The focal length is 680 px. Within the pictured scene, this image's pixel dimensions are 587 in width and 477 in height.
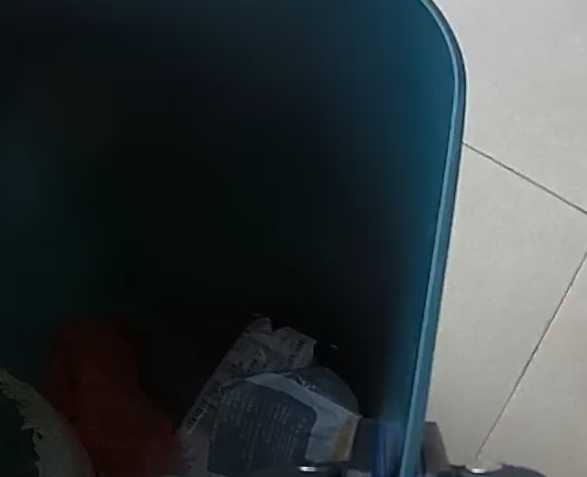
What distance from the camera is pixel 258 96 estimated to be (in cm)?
22.9

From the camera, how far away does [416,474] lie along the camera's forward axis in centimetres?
10.2

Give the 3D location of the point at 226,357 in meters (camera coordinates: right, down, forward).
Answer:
(-0.039, 0.066, 0.373)

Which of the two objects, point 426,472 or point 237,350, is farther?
point 237,350

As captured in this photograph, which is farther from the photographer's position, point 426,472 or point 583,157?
point 583,157

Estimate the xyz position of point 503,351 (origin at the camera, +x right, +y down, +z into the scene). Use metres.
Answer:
(0.138, 0.075, 0.426)

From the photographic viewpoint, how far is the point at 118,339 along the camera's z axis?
39.4 cm

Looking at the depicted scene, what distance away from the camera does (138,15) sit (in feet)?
0.695

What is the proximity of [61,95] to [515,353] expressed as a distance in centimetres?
32.2

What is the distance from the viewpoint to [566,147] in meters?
0.504

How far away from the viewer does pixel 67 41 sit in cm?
22.5

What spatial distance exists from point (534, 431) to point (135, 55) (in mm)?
327

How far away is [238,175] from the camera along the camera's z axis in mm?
272

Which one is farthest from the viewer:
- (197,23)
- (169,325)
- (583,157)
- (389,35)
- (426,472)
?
(583,157)

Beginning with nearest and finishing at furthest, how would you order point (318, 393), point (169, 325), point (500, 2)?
point (318, 393) → point (169, 325) → point (500, 2)

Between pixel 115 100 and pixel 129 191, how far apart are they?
0.062 meters

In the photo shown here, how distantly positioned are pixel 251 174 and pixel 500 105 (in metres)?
0.328

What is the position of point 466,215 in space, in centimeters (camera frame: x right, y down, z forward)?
(12.4, -1.7, 47.7)

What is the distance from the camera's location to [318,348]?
364 mm

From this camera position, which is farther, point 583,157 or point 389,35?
point 583,157

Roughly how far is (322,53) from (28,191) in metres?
0.166

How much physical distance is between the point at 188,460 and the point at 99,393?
0.069 meters

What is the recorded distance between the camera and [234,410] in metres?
0.335
